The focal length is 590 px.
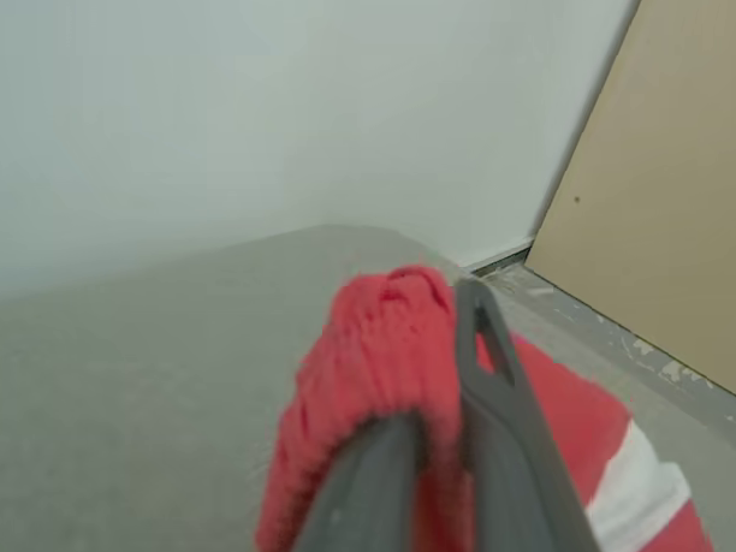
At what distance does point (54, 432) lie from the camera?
0.29m

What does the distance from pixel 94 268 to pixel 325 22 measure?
333mm

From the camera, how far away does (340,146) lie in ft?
2.36

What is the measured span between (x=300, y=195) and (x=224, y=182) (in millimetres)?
112

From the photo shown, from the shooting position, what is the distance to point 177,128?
560 mm

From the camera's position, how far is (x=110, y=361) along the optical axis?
350 millimetres

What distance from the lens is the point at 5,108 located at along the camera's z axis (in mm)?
452

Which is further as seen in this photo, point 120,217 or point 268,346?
point 120,217

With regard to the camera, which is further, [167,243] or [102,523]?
[167,243]

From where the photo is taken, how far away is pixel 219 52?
54.9 cm

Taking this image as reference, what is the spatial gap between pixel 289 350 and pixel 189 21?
303 millimetres

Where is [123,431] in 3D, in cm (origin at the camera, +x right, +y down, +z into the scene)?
(-12.2, 7.8, 30.6)

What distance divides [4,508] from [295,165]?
49.5cm

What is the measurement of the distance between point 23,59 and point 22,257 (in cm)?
16.5

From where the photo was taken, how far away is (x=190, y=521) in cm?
27.1

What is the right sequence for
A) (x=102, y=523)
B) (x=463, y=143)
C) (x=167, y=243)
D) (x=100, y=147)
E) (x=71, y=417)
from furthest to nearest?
(x=463, y=143), (x=167, y=243), (x=100, y=147), (x=71, y=417), (x=102, y=523)

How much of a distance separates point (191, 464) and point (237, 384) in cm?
7.0

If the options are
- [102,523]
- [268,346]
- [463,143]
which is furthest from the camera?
[463,143]

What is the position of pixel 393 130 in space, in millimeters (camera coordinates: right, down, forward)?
(36, -192, 773)

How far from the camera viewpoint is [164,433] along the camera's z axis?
0.31 metres

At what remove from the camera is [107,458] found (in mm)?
288

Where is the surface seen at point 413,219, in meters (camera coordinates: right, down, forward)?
(0.073, -0.087, 0.908)
